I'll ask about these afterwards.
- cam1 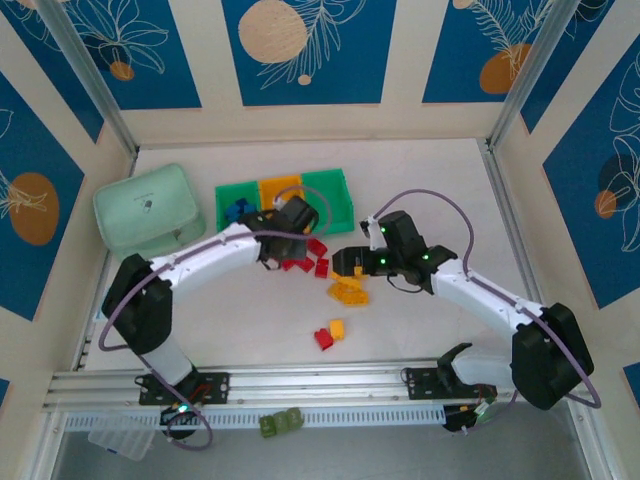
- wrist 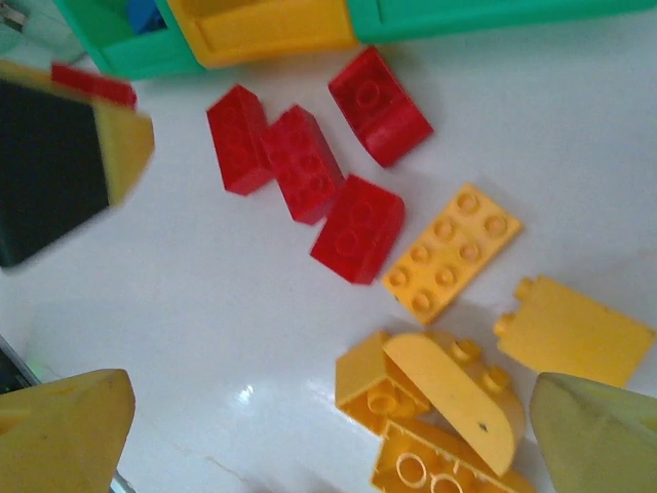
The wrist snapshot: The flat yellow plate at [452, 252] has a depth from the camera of 185 mm.
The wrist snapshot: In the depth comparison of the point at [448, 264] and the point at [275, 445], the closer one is the point at [448, 264].
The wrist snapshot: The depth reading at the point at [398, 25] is 186 mm.
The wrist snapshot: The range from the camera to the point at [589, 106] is 170 mm.
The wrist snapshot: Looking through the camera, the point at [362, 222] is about 198 mm away.
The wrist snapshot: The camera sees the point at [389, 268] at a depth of 211 mm.
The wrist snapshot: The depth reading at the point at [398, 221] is 200 mm.
